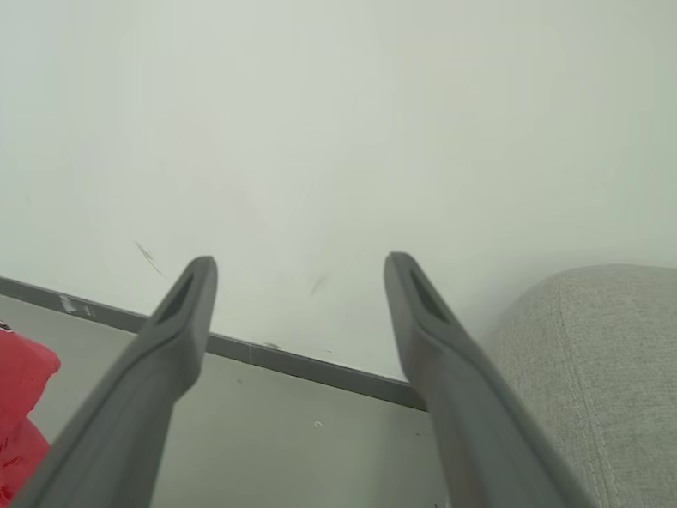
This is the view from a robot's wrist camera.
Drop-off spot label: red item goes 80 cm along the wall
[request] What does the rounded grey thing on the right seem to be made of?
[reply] Woven grey fabric
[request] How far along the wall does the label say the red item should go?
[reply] The label says it should go 80 cm along the wall.
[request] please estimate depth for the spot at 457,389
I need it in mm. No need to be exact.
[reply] roughly 71mm
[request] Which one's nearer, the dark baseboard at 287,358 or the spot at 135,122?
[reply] the spot at 135,122
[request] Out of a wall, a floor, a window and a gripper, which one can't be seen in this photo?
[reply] Window
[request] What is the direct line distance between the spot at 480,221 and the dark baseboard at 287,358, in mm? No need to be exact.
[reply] roughly 333mm
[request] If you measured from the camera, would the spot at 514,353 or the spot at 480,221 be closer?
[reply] the spot at 514,353
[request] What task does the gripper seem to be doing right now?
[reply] No clear task; gripper open and empty
